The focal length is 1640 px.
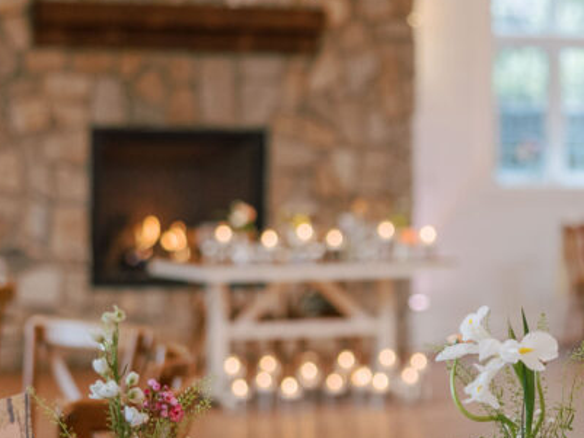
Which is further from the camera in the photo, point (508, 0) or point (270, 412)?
point (508, 0)

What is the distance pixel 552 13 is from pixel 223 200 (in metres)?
2.87

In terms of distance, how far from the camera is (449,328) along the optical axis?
1138 centimetres

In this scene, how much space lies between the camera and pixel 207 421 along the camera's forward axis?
8300mm

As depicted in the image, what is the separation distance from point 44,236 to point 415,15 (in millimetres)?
2980

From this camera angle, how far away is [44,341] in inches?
195

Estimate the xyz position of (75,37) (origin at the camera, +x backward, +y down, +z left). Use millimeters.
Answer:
(-10442, -1125, 1336)

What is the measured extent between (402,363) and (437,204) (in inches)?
61.3

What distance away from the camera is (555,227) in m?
11.7

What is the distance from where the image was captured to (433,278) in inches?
448

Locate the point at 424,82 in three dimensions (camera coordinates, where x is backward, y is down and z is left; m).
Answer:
(-11.44, -0.95, -0.92)

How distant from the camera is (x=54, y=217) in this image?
10.5 metres

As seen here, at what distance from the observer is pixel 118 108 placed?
10.6 m

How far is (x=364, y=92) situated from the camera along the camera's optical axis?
1097 cm

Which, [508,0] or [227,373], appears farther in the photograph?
[508,0]

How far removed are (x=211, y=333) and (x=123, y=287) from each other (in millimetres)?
1811

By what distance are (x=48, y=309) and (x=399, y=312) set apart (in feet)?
7.49

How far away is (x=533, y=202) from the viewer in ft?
38.2

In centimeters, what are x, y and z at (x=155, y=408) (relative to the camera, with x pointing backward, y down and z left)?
(-183, 21, 15)

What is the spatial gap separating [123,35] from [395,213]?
6.89ft

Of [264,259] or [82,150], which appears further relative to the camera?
[82,150]
